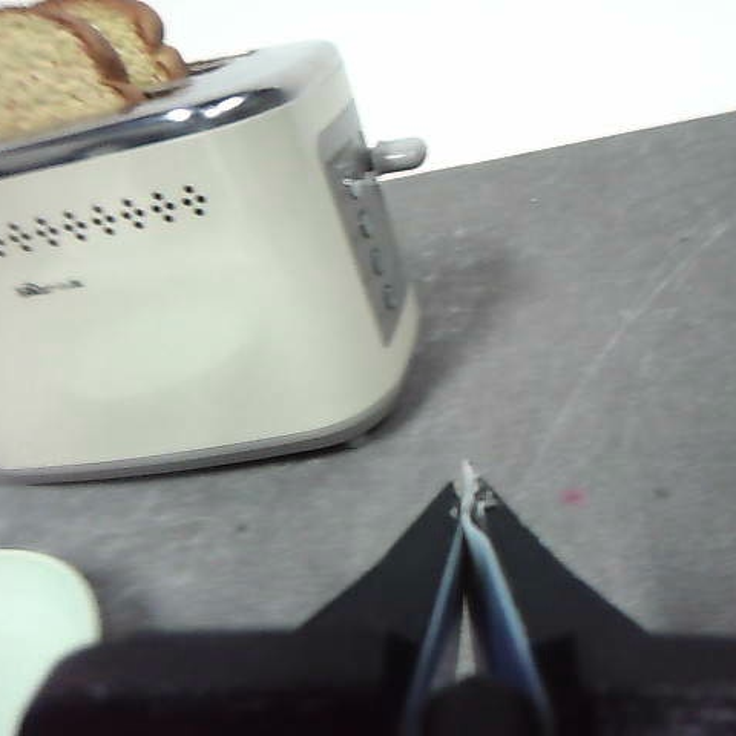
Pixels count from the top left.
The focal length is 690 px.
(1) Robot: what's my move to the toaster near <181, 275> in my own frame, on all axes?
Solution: 4.8 inches to the left, 0.0 inches up and 7.0 inches forward from the fingertips.
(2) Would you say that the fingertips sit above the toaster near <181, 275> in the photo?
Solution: No.
